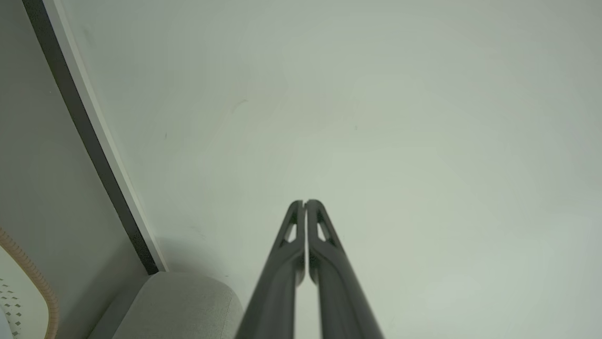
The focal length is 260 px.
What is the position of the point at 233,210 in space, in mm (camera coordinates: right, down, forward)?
(-178, 107, 668)

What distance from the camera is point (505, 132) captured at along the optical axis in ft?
1.811

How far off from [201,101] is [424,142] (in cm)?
48.3

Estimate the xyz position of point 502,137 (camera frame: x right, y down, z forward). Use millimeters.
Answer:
(443, -70, 558)

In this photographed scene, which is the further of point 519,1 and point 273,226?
point 273,226

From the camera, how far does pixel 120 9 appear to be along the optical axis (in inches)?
17.63

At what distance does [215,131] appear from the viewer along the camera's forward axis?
560mm

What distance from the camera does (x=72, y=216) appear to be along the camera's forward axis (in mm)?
537

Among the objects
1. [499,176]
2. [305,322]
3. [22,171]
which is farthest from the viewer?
[305,322]

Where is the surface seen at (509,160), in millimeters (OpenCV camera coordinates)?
(482, -21, 584)

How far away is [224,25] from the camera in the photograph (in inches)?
18.08

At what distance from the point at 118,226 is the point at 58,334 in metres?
0.274

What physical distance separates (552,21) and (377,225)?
540 millimetres

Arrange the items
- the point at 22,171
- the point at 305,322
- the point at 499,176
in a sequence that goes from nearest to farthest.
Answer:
the point at 22,171
the point at 499,176
the point at 305,322

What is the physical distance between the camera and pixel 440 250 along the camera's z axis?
732 mm

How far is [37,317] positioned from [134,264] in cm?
42.7

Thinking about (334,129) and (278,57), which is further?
(334,129)

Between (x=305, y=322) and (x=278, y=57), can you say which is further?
(x=305, y=322)

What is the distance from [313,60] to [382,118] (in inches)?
7.22

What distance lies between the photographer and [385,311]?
0.886 m

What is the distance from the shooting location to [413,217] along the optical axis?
67.3 cm

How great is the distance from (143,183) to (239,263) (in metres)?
0.358

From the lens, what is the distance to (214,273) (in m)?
0.802
